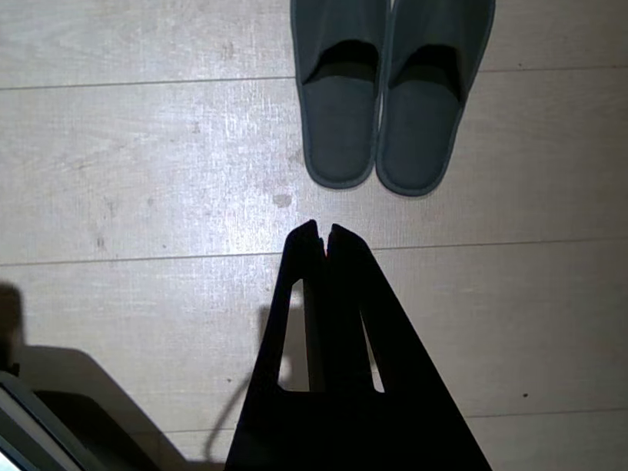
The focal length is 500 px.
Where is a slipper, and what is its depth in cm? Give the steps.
Location: (446, 6)
Edge pixels: (383, 70), (469, 92)
Size in pixels = sqrt((469 - 383)^2 + (92 - 70)^2) = 89 px
Actual size ≈ 9.6 cm
Distance from the camera = focal length * actual size / size in pixels = 500 * 9.6 / 89 = 53.9 cm
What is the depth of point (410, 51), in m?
0.502
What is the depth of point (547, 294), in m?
0.569
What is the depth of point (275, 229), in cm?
56.2
